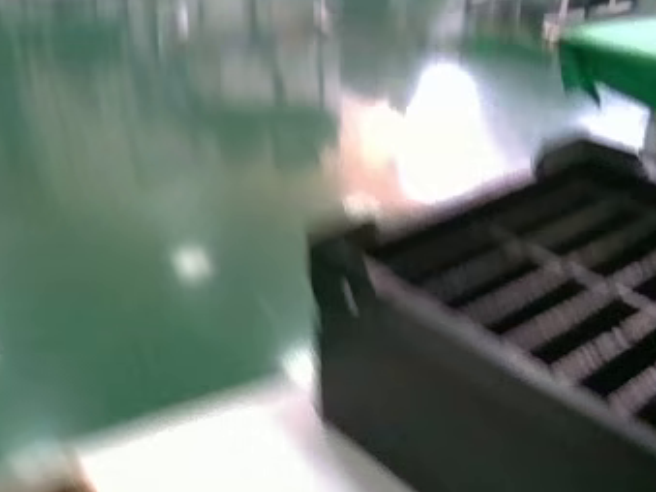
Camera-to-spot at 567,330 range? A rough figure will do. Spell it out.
fifty centimetres
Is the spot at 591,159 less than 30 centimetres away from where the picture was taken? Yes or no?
no
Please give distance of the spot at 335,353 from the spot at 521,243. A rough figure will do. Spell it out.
seventeen centimetres
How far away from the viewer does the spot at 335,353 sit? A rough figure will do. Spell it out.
fifty-four centimetres
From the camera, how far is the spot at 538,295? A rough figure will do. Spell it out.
fifty-three centimetres
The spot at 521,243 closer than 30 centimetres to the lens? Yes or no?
no
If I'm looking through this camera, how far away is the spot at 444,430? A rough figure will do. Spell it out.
forty-seven centimetres
